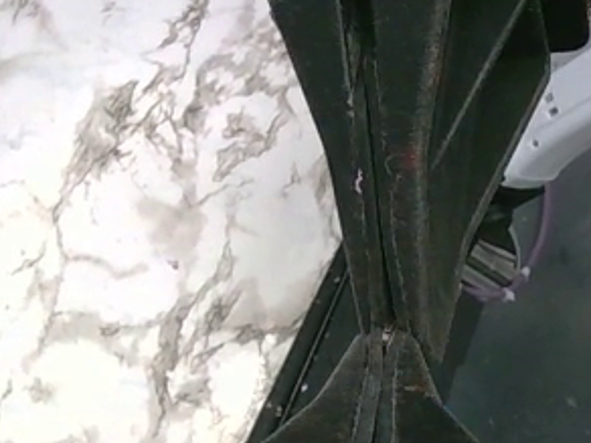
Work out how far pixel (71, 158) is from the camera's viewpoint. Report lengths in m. 0.617 metres
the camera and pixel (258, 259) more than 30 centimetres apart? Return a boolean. true
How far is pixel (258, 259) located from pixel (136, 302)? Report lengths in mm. 102 millimetres
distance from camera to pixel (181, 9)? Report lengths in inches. 27.8 inches
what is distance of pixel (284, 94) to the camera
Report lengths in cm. 71.4 centimetres
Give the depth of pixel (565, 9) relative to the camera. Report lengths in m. 0.173 metres
